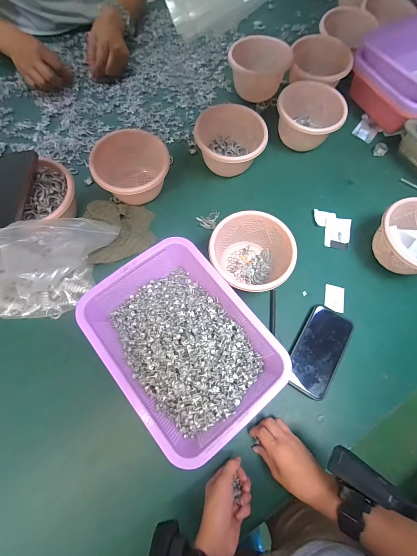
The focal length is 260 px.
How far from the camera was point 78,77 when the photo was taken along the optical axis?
675 millimetres

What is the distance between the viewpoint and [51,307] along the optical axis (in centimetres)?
48.2

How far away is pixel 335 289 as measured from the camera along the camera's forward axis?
0.52m

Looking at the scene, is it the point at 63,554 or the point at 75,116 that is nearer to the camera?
the point at 63,554

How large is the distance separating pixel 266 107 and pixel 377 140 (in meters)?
0.28

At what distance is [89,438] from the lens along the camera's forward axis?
44.7 cm

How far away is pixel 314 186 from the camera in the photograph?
60.7cm

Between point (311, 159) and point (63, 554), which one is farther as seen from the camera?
point (311, 159)

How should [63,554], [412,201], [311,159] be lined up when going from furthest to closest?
[311,159] > [412,201] > [63,554]

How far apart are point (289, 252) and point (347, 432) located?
1.028ft

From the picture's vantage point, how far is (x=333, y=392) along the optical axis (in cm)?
45.8

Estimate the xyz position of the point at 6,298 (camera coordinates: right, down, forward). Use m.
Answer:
(-0.358, 0.036, 0.468)

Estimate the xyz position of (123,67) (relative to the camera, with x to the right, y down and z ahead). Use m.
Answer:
(-0.210, -0.516, 0.648)

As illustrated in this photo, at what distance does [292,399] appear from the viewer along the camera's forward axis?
45.9cm

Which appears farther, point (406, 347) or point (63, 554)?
point (406, 347)

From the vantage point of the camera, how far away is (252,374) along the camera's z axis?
431 millimetres

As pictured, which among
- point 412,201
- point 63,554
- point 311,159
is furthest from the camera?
point 311,159

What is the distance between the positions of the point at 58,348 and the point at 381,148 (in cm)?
81.9

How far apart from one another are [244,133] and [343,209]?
282mm

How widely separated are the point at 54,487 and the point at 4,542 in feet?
0.26

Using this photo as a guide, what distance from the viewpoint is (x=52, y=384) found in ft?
1.53

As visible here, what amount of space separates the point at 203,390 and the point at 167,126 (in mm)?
600

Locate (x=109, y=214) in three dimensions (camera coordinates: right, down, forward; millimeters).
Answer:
(-194, -124, 519)
